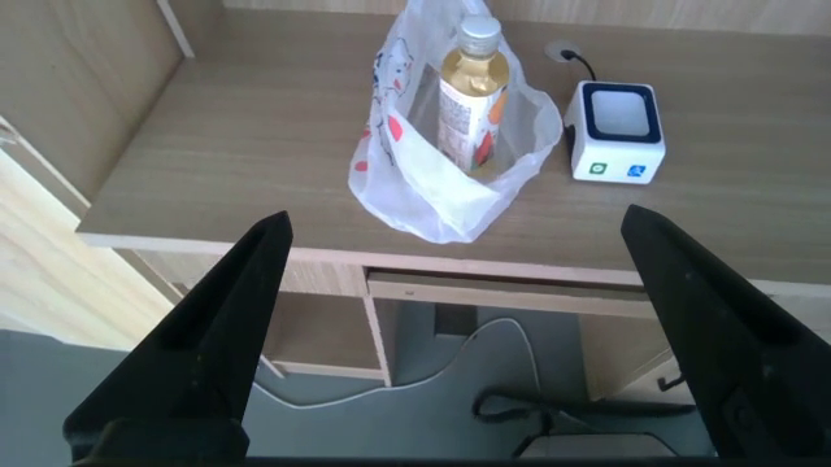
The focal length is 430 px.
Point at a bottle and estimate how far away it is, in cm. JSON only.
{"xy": [474, 66], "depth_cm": 40.6}
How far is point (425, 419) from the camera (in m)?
1.01
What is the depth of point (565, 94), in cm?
61.3
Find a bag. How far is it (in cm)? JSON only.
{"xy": [410, 187], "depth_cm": 46.3}
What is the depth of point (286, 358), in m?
0.99
